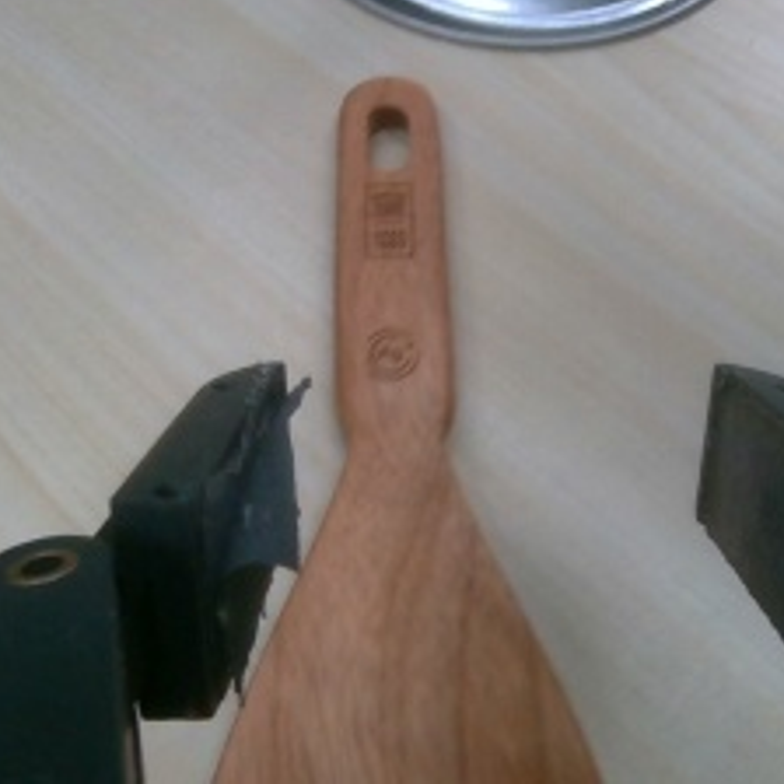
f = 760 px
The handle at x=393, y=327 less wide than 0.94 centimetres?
no

